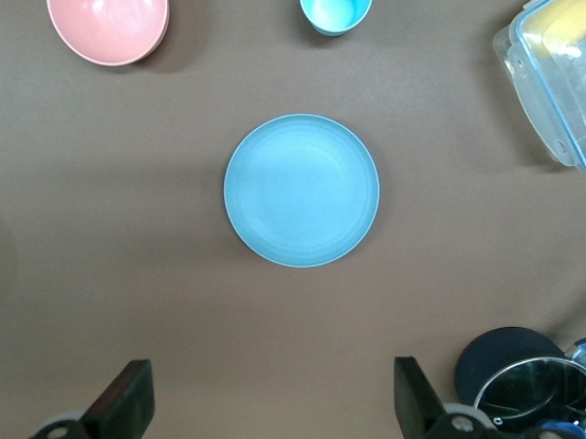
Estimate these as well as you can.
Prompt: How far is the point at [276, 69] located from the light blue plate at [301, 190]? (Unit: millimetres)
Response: Measured point to point, the point at [276, 69] and the light blue plate at [301, 190] are 157 millimeters apart.

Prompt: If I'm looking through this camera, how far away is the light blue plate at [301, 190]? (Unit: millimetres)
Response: The distance from the camera to the light blue plate at [301, 190] is 541 millimeters.

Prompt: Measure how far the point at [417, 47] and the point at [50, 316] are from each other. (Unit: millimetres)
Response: Taking depth into account, the point at [417, 47] and the point at [50, 316] are 631 millimeters apart.

